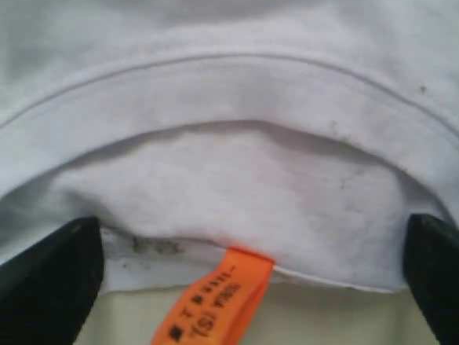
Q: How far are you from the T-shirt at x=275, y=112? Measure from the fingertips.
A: 1.6 inches, roughly.
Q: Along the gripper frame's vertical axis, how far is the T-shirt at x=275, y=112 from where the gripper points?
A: Move 1.6 inches up.
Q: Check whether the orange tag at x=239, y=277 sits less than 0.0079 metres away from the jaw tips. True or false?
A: False.
